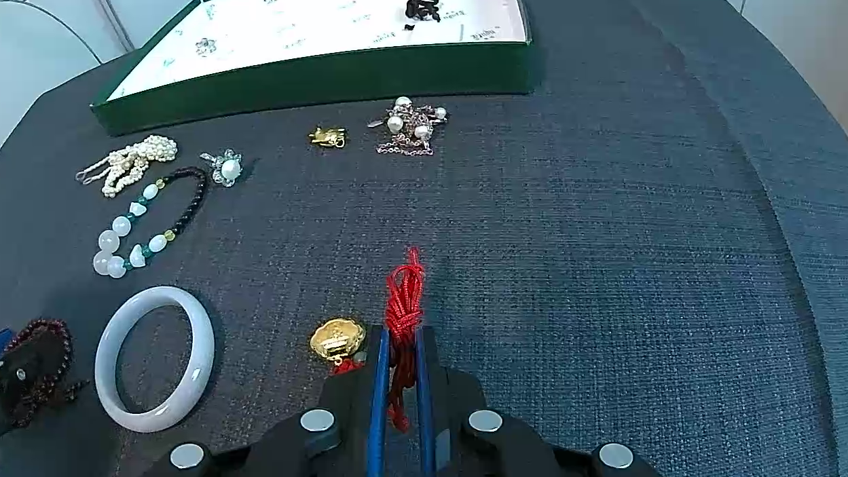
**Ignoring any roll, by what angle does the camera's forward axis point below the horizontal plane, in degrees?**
Approximately 54 degrees

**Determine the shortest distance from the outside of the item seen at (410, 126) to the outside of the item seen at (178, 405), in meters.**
Approximately 0.12 m

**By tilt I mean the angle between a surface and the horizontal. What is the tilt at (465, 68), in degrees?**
Approximately 87 degrees

